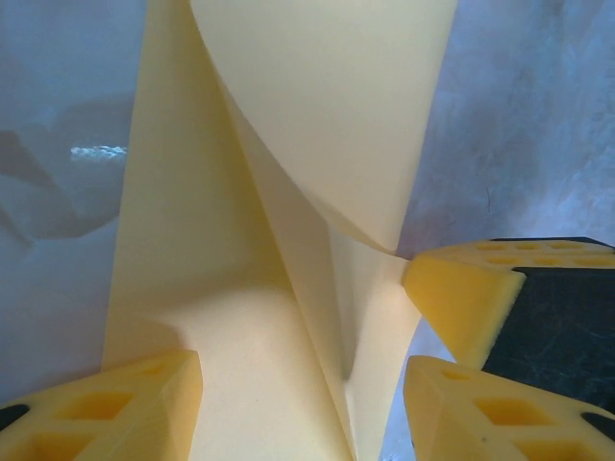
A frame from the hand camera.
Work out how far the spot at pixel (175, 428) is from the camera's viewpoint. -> 7.7 cm
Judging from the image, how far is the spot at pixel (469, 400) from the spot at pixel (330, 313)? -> 6.3 cm
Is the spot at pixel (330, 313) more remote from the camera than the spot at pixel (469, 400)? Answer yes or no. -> Yes
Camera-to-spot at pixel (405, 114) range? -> 12.9 cm
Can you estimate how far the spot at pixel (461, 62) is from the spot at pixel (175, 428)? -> 15.1 cm
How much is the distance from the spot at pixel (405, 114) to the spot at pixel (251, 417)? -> 11.0 cm
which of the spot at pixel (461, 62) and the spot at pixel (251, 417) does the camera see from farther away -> The spot at pixel (461, 62)
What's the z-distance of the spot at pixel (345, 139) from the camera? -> 11.4 cm
